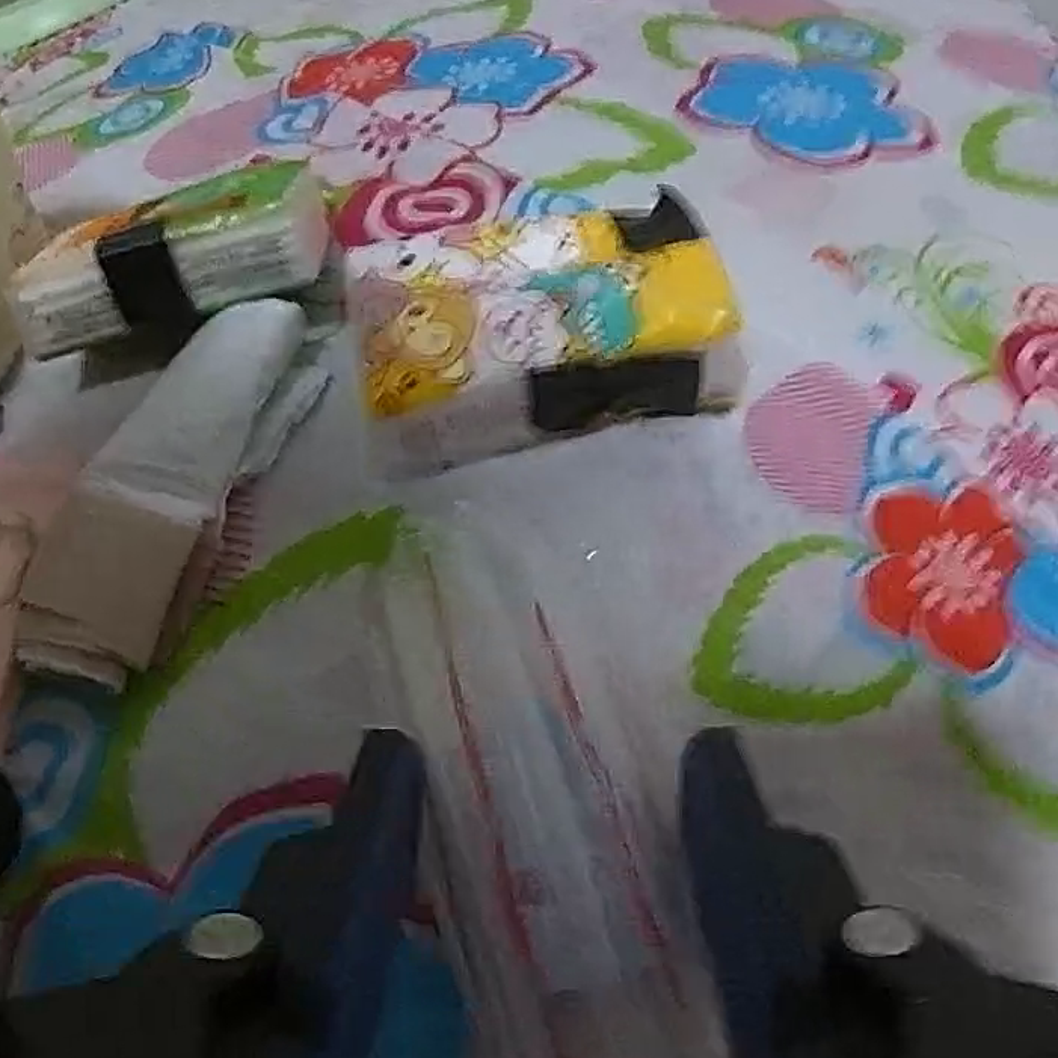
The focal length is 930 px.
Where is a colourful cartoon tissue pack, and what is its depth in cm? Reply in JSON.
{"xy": [507, 331], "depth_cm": 16.8}
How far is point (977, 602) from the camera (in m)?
0.149
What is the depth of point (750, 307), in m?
0.204
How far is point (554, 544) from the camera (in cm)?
16.7
